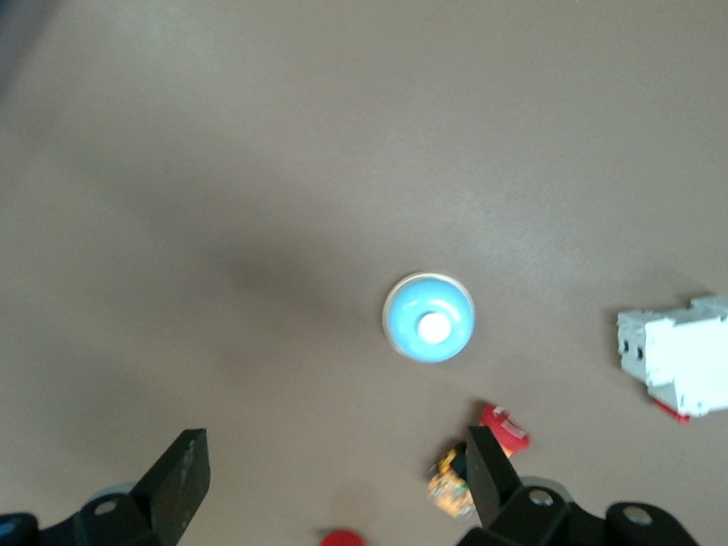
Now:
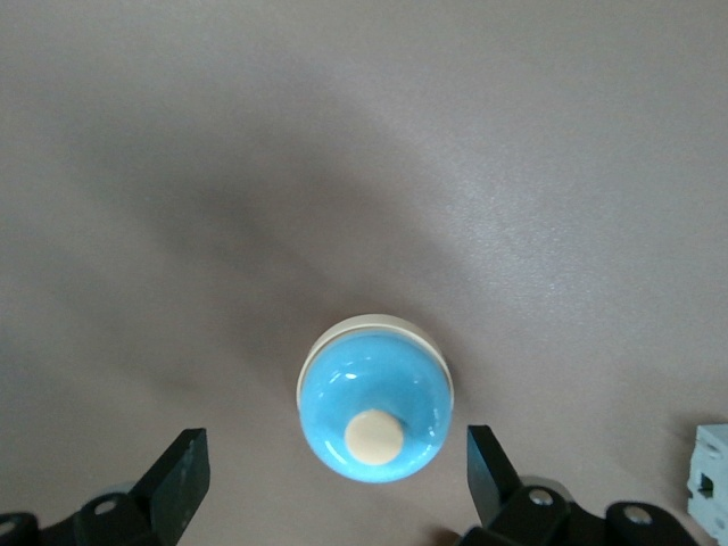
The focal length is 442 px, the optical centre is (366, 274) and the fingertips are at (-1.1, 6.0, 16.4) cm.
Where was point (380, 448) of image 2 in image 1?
[437, 331]
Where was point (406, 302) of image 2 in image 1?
[439, 262]
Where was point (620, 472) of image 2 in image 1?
[577, 349]
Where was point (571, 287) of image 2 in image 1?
[530, 241]
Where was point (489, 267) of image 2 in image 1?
[483, 236]
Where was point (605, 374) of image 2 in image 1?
[558, 290]
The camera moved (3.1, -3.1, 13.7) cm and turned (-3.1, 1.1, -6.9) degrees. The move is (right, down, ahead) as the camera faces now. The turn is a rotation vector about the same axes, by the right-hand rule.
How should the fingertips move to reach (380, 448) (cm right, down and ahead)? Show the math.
In image 1: (437, 331)
Lens distortion: small
Corrected for the turn = (437, 331) rotated by (3.1, -1.1, 6.9) degrees = (422, 314)
Shift in y = 314 - 448 = -134 px
Pixels from centre = 314 - 274 = 40 px
Depth = (focal length * move down - pixels from centre * move ahead) / shift = (442 * (-3.1) - 40 * 13.7) / (-134) = (-1370.2 - 548) / (-134) = -1918.2 / (-134) = 14.3 cm
Right of the camera = (x - centre x) * depth / focal length = (380 - 366) * 14.3 / 442 = 0.5 cm
Down from the camera = (y - centre y) * depth / focal length = (448 - 274) * 14.3 / 442 = 5.6 cm
From the fingertips = (right, down, depth) - fingertips = (0.5, 5.6, 14.3) - (-1.1, 6.0, 16.4) = (1.6, -0.4, -2.1) cm
Is that point where the fingertips would close? yes
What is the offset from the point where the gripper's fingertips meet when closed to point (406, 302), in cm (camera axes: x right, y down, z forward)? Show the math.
In image 1: (439, 262)
Lens distortion: small
Corrected for the turn = (439, 262) rotated by (3.1, -1.1, 6.9) degrees = (433, 246)
Shift in y = 246 - 302 = -56 px
Pixels from centre = 246 - 274 = -28 px
Depth = (focal length * move down - pixels from centre * move ahead) / shift = (442 * (-3.1) - (-28) * 13.7) / (-56) = (-1370.2 - (-383.6)) / (-56) = -986.6 / (-56) = 17.6 cm
Right of the camera = (x - centre x) * depth / focal length = (406 - 366) * 17.6 / 442 = 1.6 cm
Down from the camera = (y - centre y) * depth / focal length = (302 - 274) * 17.6 / 442 = 1.1 cm
From the fingertips = (right, down, depth) - fingertips = (1.6, 1.1, 17.6) - (-1.1, 6.0, 16.4) = (2.7, -4.9, 1.2) cm
Is that point where the fingertips would close? no
